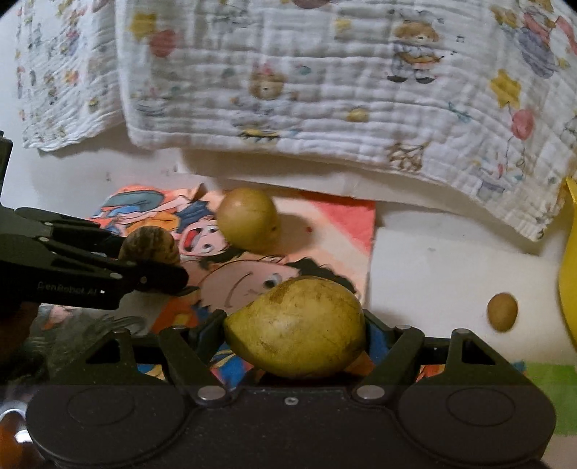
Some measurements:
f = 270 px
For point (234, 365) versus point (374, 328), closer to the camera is point (374, 328).
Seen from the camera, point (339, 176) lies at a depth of 23.9 centimeters.
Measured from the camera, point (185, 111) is 21.1 centimeters away.
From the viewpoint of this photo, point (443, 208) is 23.0 centimeters away.
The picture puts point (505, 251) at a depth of 21.7 centimeters.
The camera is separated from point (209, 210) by 30.0 centimeters.
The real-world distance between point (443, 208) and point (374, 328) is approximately 18.1 centimeters.
